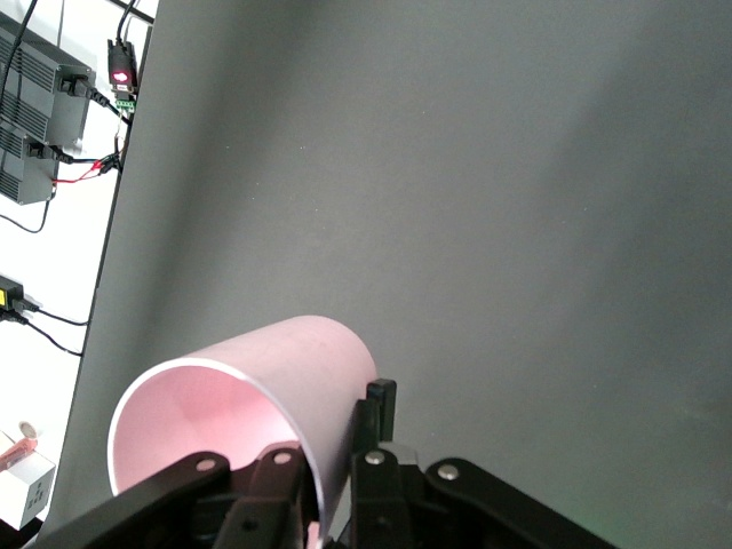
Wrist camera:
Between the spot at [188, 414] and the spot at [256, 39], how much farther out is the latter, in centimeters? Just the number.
36.1
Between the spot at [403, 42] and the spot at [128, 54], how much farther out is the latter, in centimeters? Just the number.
9.0
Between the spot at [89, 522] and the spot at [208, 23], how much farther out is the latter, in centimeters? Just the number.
44.3
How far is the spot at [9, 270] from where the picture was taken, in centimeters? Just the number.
76.6
